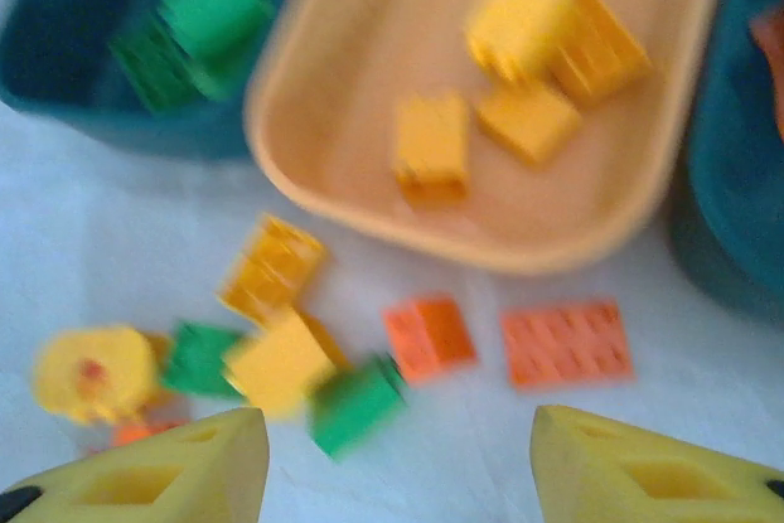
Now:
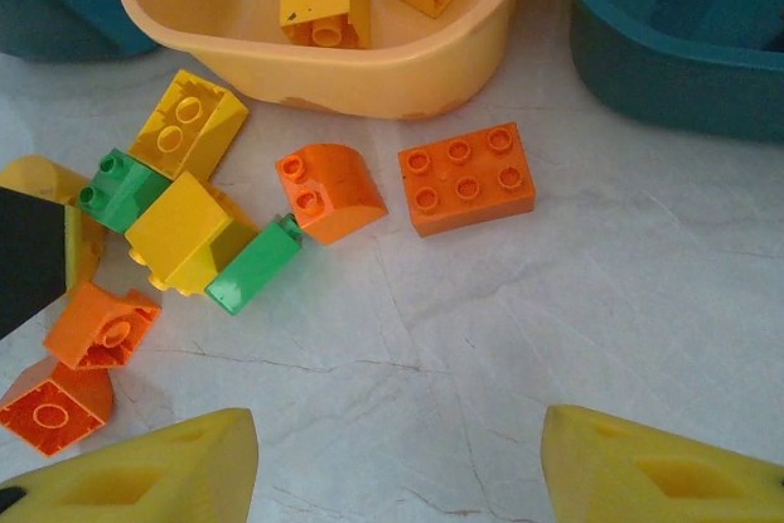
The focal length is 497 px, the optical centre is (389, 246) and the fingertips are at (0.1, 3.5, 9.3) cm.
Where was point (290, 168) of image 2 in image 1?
[397, 321]
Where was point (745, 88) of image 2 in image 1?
out of view
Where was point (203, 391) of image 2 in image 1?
[285, 516]
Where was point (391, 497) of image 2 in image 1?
out of view
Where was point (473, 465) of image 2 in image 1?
out of view
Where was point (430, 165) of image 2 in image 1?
[531, 331]
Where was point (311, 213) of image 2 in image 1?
[415, 366]
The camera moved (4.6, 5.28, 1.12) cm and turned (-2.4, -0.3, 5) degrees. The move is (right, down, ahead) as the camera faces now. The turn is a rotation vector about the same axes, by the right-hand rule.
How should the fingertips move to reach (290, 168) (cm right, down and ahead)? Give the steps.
In image 1: (397, 321)
Lens distortion: small
Without the rotation = (397, 321) rotated by (2.4, 0.3, -5) degrees = (405, 299)
Parallax in y = 299 - 168 = 131 px
Pixels from centre = 299 - 246 = 53 px
Depth = (focal length × move down - pixels from centre × move ahead) / parallax = (497 × 5.28 - 53 × 1.12) / 131 = (2624.16 - 59.36) / 131 = 2564.8 / 131 = 19.6 cm
Right of the camera = (x - centre x) × depth / focal length = (290 - 389) × 19.6 / 497 = -3.9 cm
Down from the camera = (y - centre y) × depth / focal length = (168 - 246) × 19.6 / 497 = -3.1 cm
Offset = (right, down, depth) - fingertips = (-3.9, -3.1, 19.6) - (0.1, 3.5, 9.3) = (-4.0, -6.6, 10.3) cm
Would closing now pinch that exact spot? no
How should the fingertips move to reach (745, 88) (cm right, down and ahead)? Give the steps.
In image 1: out of view, so can't triangulate
Depth by eye ≈ 14.5 cm
Right of the camera = (x - centre x) × depth / focal length = (745 - 389) × 14.5 / 497 = 10.4 cm
Down from the camera = (y - centre y) × depth / focal length = (88 - 246) × 14.5 / 497 = -4.6 cm
Offset = (right, down, depth) - fingertips = (10.4, -4.6, 14.5) - (0.1, 3.5, 9.3) = (10.3, -8.1, 5.2) cm
Would closing now pinch that exact spot? no
